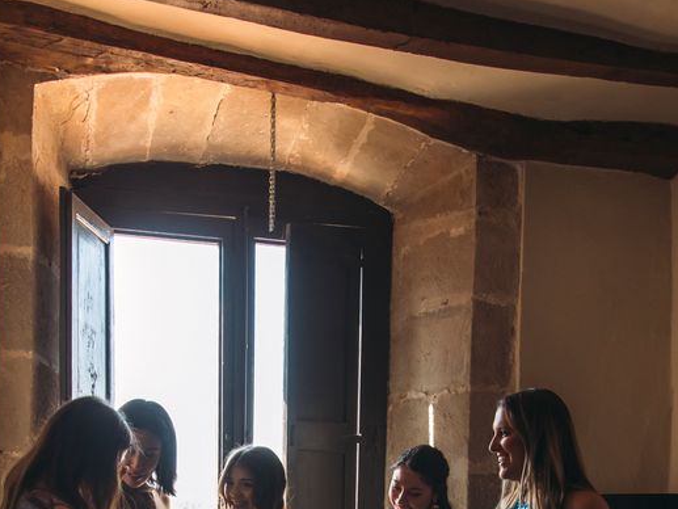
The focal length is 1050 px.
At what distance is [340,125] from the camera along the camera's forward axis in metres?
3.45

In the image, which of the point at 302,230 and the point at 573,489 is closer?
the point at 573,489

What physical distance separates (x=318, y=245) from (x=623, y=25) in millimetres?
1495

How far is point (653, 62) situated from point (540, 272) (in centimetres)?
85

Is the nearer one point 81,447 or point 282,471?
point 81,447

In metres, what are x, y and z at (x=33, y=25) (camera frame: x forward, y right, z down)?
(2.62, -0.77, -0.57)

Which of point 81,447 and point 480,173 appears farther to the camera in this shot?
point 480,173

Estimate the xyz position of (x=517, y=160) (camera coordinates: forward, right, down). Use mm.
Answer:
(3422, 579, -304)

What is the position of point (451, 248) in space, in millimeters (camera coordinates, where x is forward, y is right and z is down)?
(3502, 375, -20)

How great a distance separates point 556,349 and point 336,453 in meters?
0.91

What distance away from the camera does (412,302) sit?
147 inches

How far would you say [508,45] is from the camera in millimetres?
2688

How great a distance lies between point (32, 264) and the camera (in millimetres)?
2825

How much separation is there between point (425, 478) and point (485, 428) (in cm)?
68

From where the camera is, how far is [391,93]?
318 cm

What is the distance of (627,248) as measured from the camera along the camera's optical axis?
355 centimetres

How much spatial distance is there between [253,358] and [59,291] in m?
0.92

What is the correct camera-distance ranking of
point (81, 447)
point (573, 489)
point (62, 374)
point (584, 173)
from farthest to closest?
point (584, 173) > point (62, 374) > point (573, 489) > point (81, 447)

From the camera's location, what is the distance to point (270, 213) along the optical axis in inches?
145

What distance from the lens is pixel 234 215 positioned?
3.85m

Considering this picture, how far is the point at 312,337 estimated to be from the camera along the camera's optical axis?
383 centimetres

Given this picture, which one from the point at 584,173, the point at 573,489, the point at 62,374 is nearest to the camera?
the point at 573,489

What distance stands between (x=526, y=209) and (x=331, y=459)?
3.80 feet
